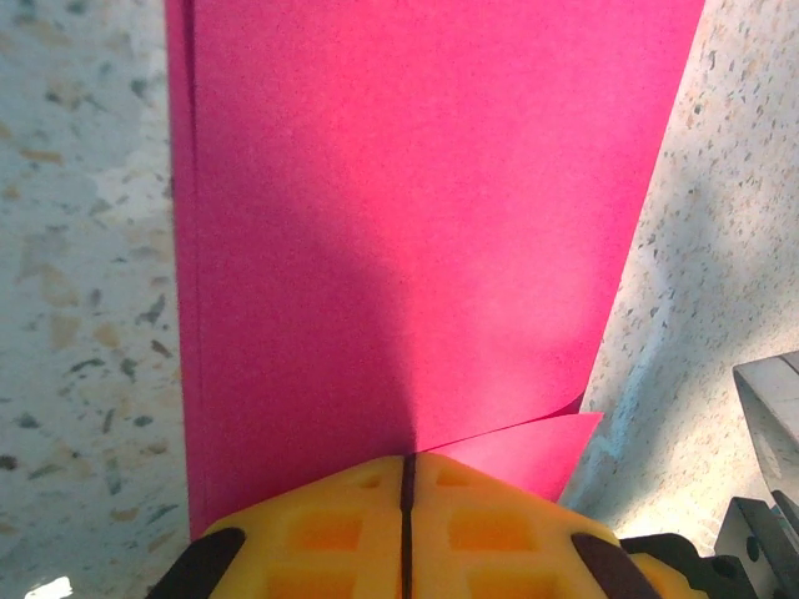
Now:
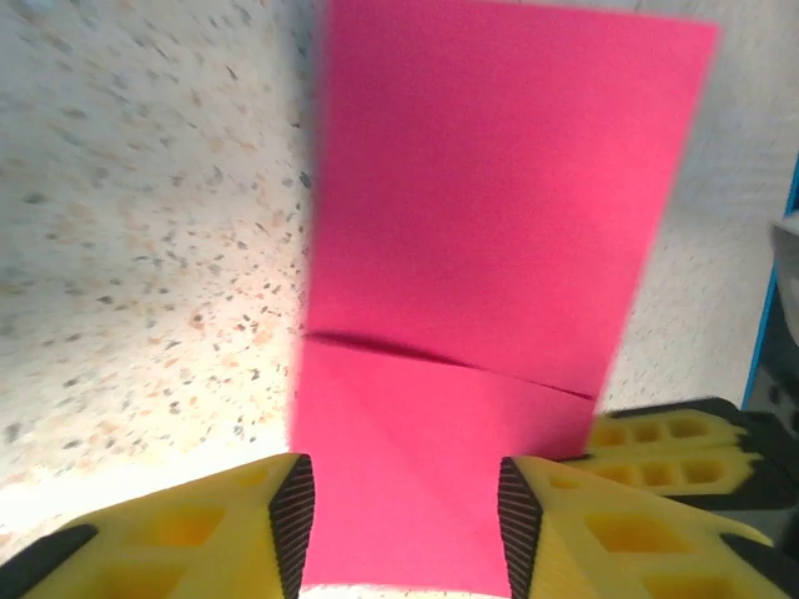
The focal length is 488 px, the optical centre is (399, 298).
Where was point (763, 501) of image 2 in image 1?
moved
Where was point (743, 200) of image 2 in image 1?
out of view
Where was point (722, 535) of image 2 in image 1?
on the gripper
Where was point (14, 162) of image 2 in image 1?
out of view
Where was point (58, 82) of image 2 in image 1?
out of view
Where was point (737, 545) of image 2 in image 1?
on the gripper
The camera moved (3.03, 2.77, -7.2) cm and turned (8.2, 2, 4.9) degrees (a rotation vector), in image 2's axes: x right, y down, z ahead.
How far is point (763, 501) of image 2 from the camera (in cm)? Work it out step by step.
Same point in image 1: it moved, so can't triangulate
Estimated depth ~ 11.8 cm
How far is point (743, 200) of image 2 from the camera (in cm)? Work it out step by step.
Same point in image 1: out of view, so can't triangulate
Estimated depth ~ 42.2 cm
